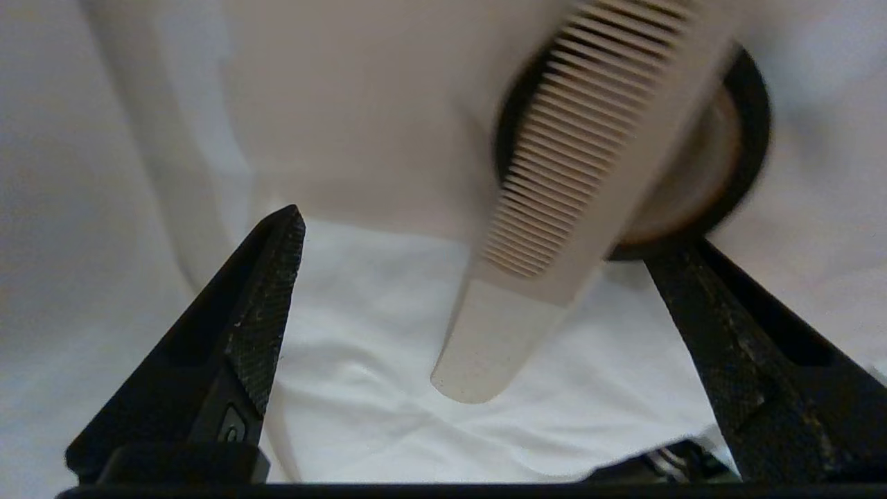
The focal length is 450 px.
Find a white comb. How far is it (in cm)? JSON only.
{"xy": [642, 50], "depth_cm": 8.1}
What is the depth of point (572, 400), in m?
0.17
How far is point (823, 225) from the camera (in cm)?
11.4
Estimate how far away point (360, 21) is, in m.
0.12
